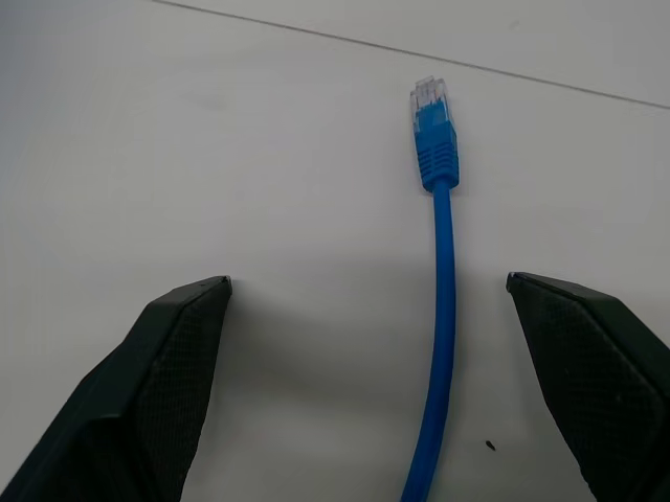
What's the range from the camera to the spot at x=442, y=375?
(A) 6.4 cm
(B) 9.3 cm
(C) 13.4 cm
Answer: B
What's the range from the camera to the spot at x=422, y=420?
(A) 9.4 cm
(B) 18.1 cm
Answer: A
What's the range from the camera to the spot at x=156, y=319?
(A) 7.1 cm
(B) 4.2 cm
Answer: A
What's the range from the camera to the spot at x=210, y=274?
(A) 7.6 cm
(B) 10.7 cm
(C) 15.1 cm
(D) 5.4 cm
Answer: B
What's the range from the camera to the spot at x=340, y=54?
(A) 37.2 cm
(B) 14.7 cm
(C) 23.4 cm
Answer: B
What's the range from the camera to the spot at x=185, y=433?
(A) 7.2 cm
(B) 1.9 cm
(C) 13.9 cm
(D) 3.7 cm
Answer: A
